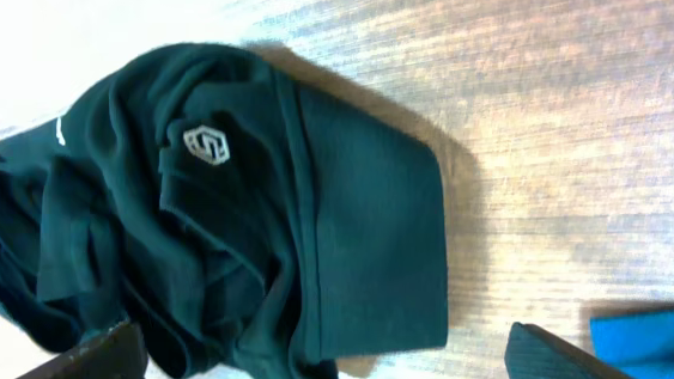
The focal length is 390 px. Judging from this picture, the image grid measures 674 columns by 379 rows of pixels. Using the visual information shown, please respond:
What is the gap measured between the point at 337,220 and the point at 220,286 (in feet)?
0.31

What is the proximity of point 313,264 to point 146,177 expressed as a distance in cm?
8.8

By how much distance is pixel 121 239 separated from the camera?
22.4cm

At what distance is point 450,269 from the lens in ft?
0.59

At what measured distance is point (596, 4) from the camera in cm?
14.0

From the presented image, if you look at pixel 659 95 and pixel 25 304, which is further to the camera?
pixel 25 304

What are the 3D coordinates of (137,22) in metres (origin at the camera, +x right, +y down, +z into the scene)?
(-0.123, -0.104, 0.240)

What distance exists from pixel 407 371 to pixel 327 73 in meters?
0.16

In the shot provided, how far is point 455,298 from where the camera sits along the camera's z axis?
0.590 ft

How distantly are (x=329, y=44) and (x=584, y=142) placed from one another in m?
0.12

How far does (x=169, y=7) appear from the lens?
0.743ft

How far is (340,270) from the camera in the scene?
0.531 ft

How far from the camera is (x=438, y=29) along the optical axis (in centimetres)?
16.4

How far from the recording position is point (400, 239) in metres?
0.16

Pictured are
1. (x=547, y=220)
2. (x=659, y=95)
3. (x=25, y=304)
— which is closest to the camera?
(x=659, y=95)

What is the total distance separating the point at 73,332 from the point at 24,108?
0.19 metres

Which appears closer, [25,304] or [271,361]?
[271,361]

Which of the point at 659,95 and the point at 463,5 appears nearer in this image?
the point at 659,95

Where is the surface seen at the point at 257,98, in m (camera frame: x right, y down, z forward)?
(-0.035, -0.040, 0.170)

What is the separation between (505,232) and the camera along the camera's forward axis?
0.17 metres

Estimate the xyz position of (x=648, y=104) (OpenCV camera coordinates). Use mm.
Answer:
(111, -30, 138)

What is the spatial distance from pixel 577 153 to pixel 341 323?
0.12m

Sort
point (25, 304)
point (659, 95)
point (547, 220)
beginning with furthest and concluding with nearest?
point (25, 304)
point (547, 220)
point (659, 95)
